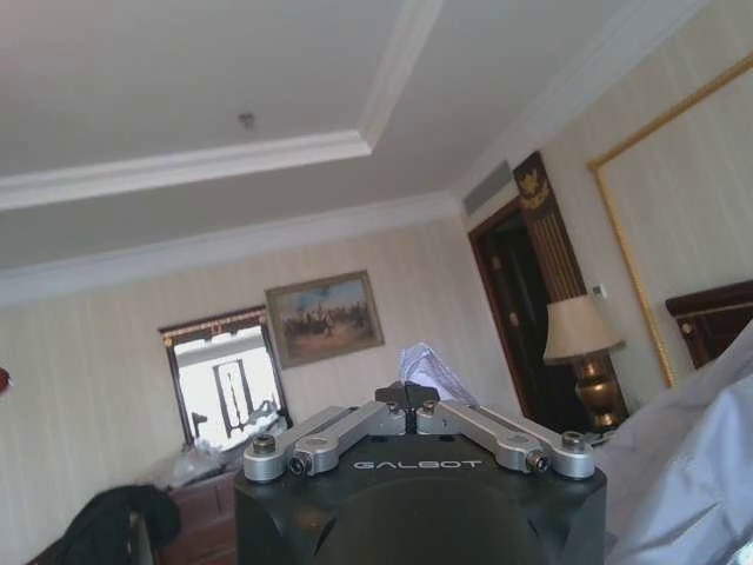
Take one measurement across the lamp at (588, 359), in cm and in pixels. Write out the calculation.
True span ≈ 61.7 cm
Edges: (550, 304), (617, 399)
Apparent span = sqrt((617 - 550)^2 + (399 - 304)^2) = 116 px
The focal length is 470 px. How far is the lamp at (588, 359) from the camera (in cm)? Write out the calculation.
Depth = focal length * true span / apparent span = 470 * 61.7 / 116 = 250.0 cm
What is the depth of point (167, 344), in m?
3.217
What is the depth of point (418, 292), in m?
3.813
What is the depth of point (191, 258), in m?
3.444
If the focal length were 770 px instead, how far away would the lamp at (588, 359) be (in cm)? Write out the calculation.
Depth = focal length * true span / apparent span = 770 * 61.7 / 116 = 409.6 cm
